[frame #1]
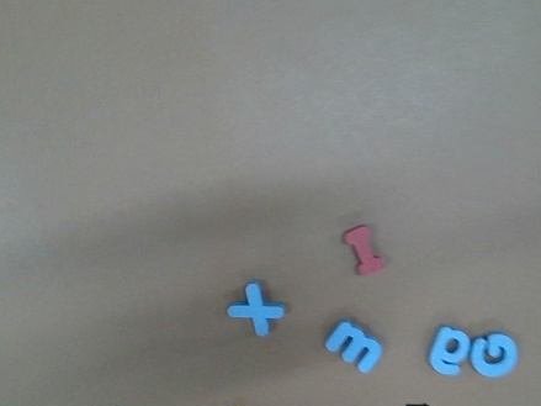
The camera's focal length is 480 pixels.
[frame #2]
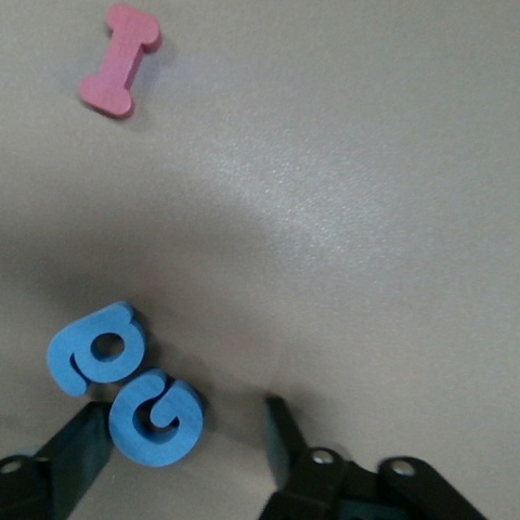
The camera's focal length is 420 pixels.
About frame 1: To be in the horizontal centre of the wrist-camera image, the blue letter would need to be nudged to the left.
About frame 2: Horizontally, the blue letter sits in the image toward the left.
